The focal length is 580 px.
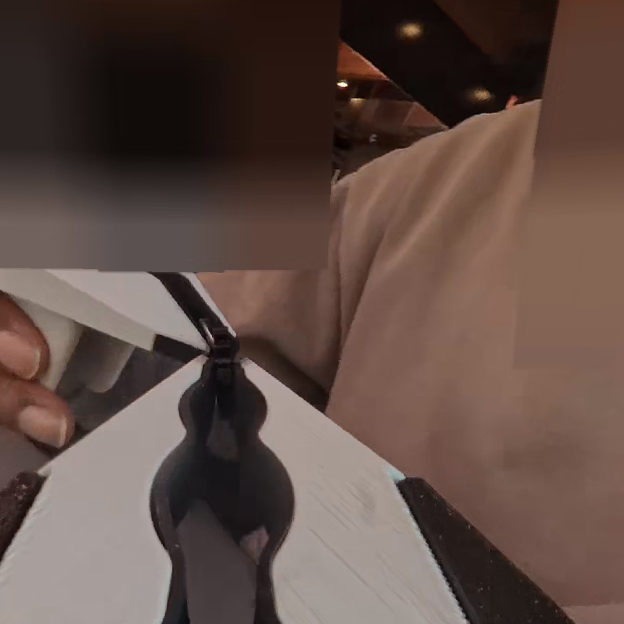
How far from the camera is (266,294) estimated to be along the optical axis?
1.395ft

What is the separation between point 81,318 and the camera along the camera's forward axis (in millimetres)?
153

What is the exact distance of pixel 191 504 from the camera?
1.276 feet

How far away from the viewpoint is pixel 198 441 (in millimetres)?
121

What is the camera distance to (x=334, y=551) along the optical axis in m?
0.078
